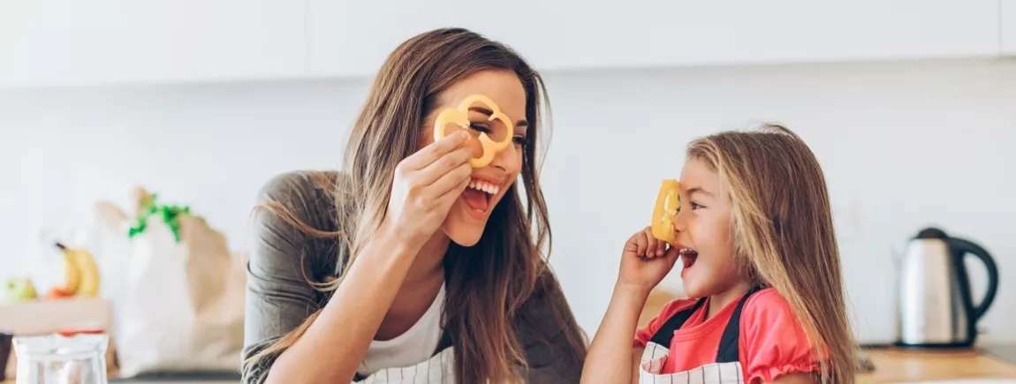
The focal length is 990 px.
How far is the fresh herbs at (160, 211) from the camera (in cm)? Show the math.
Endpoints: (133, 222), (180, 239)
Real span ≈ 10.7 cm
Span in the image = √((180 - 133)² + (239 - 222)²) = 50 px
Distance = focal length × real span / span in the image = 990 × 10.7 / 50 = 211.9 cm
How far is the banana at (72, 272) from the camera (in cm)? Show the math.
Endpoints: (72, 250), (71, 296)
Real span ≈ 10.0 cm
Span in the image = √((72 - 71)² + (296 - 250)²) = 46 px
Distance = focal length × real span / span in the image = 990 × 10.0 / 46 = 215.2 cm
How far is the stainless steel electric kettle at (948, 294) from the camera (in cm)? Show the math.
Endpoints: (938, 228), (938, 347)
Real span ≈ 24.4 cm
Span in the image = 347 - 228 = 119 px
Distance = focal length × real span / span in the image = 990 × 24.4 / 119 = 203.0 cm
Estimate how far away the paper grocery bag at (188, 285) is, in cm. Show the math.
Endpoints: (180, 214), (180, 370)
Real span ≈ 31.6 cm
Span in the image = 370 - 214 = 156 px
Distance = focal length × real span / span in the image = 990 × 31.6 / 156 = 200.5 cm
